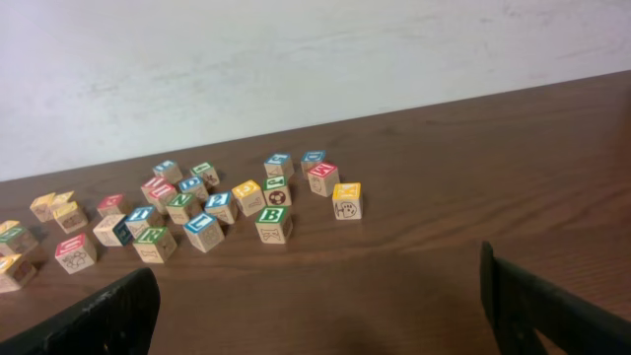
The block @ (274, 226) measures 4.1 cm across.
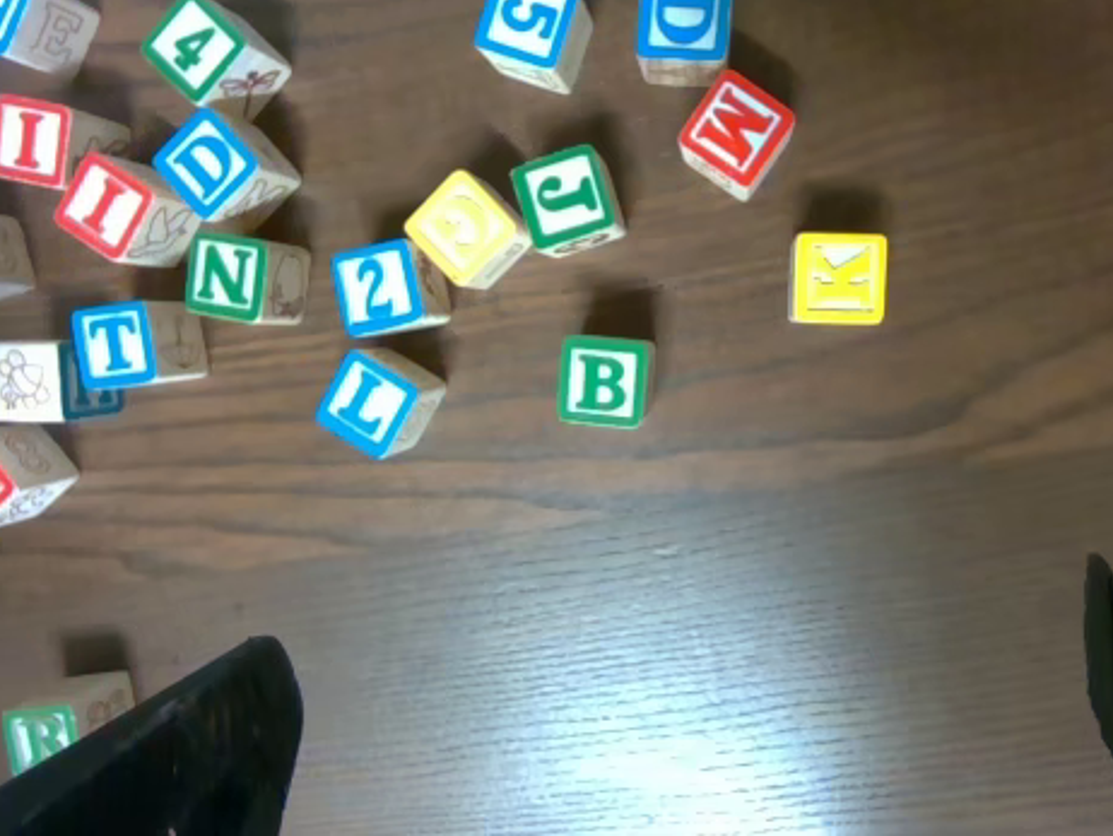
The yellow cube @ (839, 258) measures 3.1 cm across.
